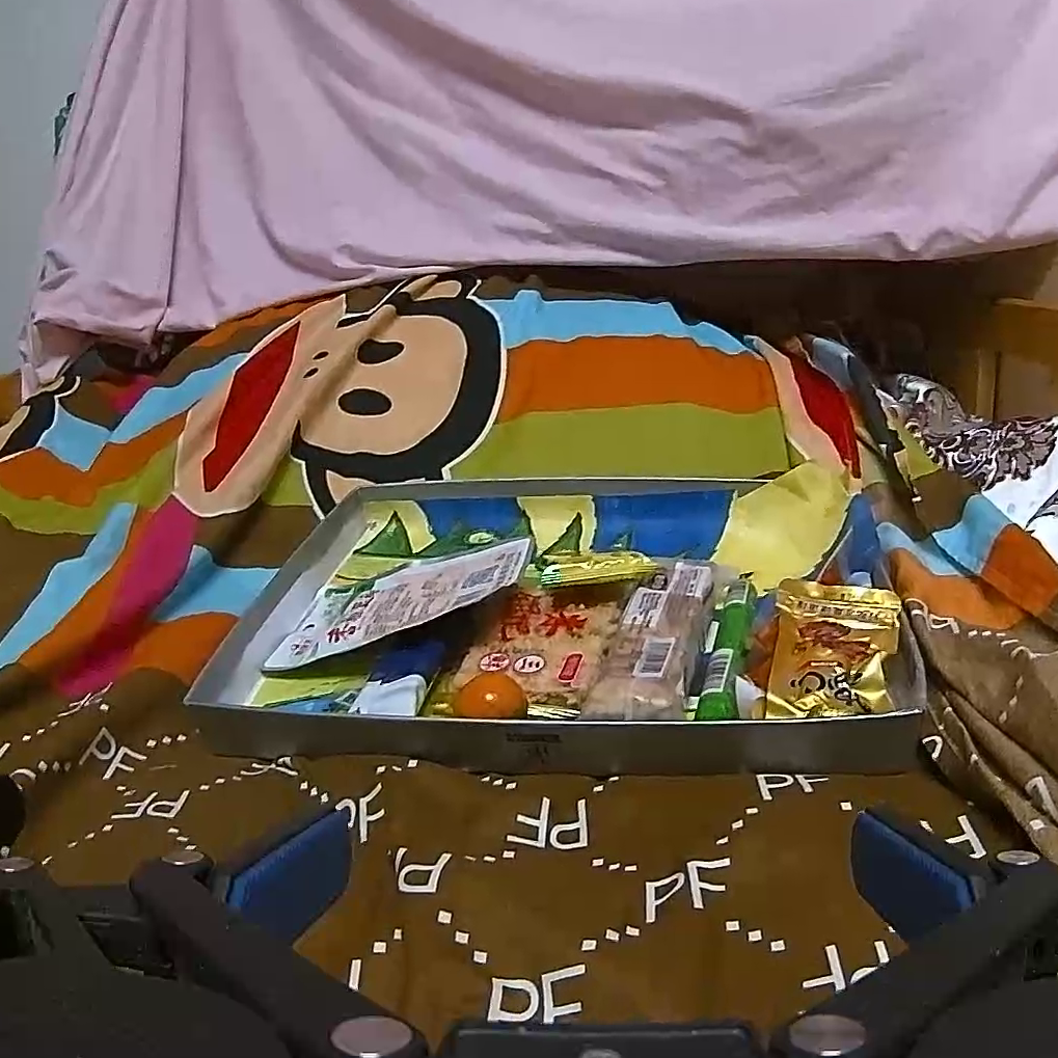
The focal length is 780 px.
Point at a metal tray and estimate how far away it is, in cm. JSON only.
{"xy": [248, 732], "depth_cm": 35.4}
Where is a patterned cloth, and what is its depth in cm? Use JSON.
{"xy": [29, 624], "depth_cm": 39.0}
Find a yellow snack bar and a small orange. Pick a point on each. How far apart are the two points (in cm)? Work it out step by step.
Yellow snack bar: pixel (837, 633), depth ~ 35.3 cm
Small orange: pixel (490, 695), depth ~ 33.7 cm
Difference in the image plane ~ 16.1 cm
Depth difference = 35.3 - 33.7 = 1.6 cm
Distance = sqrt(difference in the image plane**2 + depth difference**2) = sqrt(16.1**2 + 1.6**2) = 16.2 cm
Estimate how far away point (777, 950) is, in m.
0.227
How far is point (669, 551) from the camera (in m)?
0.511
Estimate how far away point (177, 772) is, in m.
0.344
